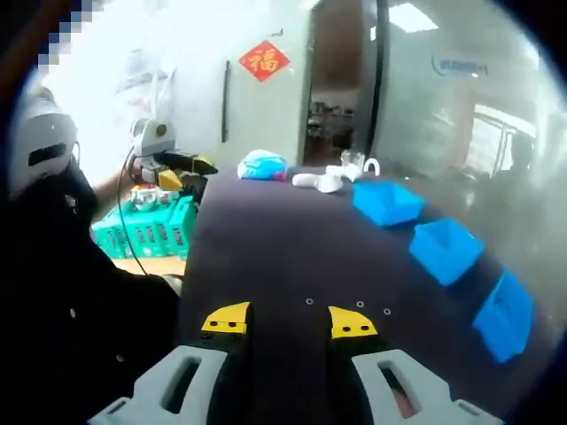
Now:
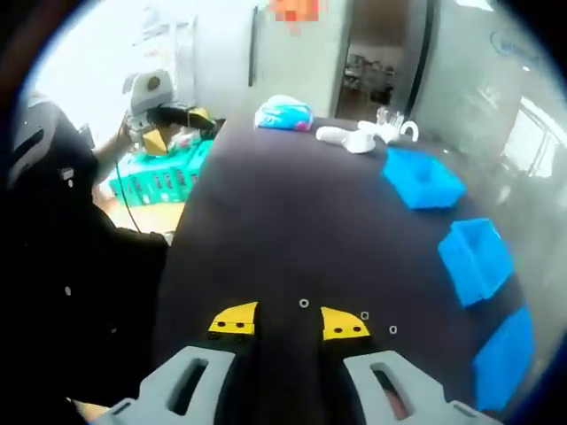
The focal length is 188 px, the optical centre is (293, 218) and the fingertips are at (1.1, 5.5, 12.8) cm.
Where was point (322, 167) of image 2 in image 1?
[301, 206]
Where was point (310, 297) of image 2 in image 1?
[312, 297]
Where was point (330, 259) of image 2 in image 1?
[321, 269]
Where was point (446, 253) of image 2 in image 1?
[417, 251]
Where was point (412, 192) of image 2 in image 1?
[380, 213]
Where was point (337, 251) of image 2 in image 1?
[325, 263]
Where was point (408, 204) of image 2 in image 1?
[379, 223]
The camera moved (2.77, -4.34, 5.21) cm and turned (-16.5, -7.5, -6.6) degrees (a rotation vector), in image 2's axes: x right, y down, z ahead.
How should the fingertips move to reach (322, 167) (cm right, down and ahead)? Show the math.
Match in image 1: (301, 206)
Lens distortion: too large to triangulate
Estimated depth ≈ 32.9 cm
Right of the camera ≈ 5.3 cm
Down from the camera ≈ -9.2 cm
From the fingertips = (right, down, depth) - fingertips = (5.3, -9.2, 32.9) - (1.1, 5.5, 12.8) = (4.2, -14.7, 20.1) cm
Between the fingers? no
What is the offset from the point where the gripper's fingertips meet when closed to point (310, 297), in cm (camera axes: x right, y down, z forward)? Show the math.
Match in image 1: (312, 297)
Lens distortion: small
With the camera's turn undone = (312, 297) rotated by (16.5, 7.5, 6.6) degrees = (329, 243)
Disparity in y = 243 - 297 = -54 px
Pixels from centre = 243 - 218 = 25 px
Depth = (focal length × move down - pixels from centre × move ahead) / disparity = (188 × (-4.34) - 25 × 5.21) / (-54) = (-815.92 - 130.25) / (-54) = -946.17 / (-54) = 17.5 cm
Right of the camera ≈ 1.7 cm
Down from the camera ≈ 7.9 cm
From the fingertips = (right, down, depth) - fingertips = (1.7, 7.9, 17.5) - (1.1, 5.5, 12.8) = (0.6, 2.4, 4.7) cm
Between the fingers? no
